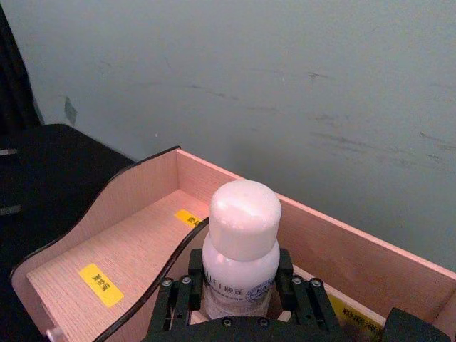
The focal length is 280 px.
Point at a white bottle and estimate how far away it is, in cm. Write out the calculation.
Location: (241, 253)
Endpoints: (203, 248), (278, 251)
Apparent span = √((278 - 203)² + (251 - 248)²) = 75 px
Physical span ≈ 3.9 cm
Distance from the camera = focal length × physical span / apparent span = 280 × 3.9 / 75 = 14.6 cm
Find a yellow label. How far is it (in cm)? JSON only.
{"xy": [103, 288], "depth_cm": 22.4}
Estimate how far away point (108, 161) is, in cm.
57.4
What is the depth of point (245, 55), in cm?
31.9
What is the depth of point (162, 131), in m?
0.484
